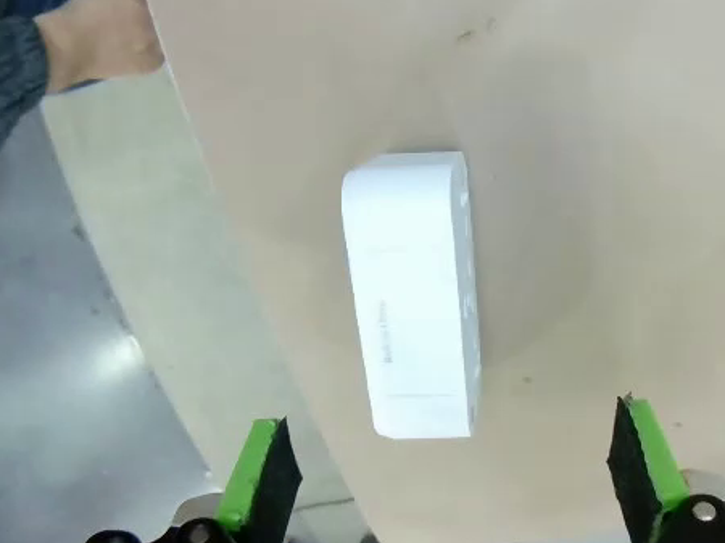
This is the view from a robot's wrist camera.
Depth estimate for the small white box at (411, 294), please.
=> That's 9.8 in.
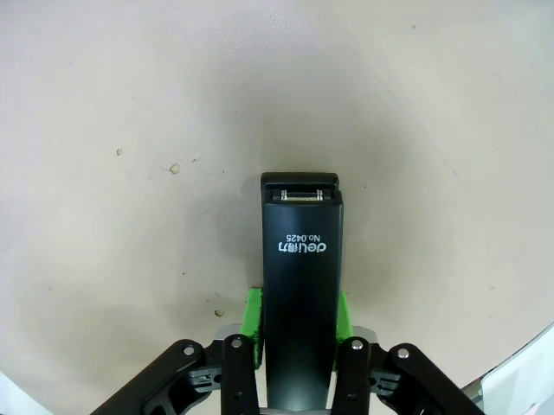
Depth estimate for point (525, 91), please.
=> That's 4.9 in.
